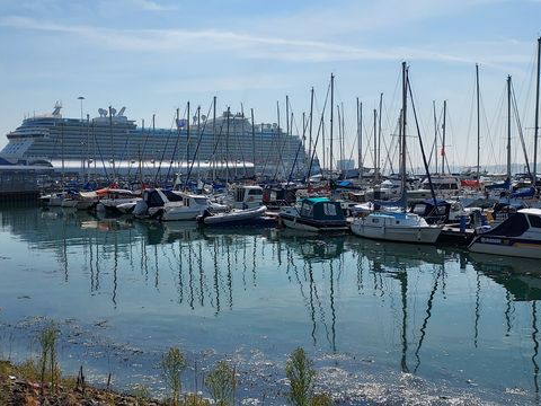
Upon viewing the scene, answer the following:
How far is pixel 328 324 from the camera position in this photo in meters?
14.4

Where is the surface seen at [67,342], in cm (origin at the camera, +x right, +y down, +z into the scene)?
(-382, 262, 1212)

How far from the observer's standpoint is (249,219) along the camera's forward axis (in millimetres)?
36972

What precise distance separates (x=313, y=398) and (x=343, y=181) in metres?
46.3

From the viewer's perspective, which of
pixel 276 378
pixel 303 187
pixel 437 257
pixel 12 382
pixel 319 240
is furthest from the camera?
pixel 303 187

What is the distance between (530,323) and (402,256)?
425 inches

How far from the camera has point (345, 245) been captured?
29.2 metres

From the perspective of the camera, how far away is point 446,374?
1081cm

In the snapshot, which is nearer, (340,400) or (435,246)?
(340,400)

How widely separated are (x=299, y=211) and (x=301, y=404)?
28069 millimetres

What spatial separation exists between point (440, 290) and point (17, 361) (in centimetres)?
1218

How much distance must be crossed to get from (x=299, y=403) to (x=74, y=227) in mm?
34496

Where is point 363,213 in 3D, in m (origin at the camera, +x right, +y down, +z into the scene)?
(4.61, 0.54, 33.49)

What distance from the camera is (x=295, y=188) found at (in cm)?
4670

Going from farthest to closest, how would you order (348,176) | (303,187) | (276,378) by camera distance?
(348,176) > (303,187) > (276,378)

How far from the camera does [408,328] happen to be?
46.4 feet

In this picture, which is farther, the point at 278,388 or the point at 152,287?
the point at 152,287

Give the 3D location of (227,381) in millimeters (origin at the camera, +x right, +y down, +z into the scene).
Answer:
(-500, 2048, 7547)

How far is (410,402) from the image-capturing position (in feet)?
30.9

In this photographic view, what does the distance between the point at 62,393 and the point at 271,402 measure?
2.85 meters

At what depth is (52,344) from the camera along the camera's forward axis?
27.0ft

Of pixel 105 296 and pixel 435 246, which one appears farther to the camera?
pixel 435 246

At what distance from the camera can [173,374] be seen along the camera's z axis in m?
7.73
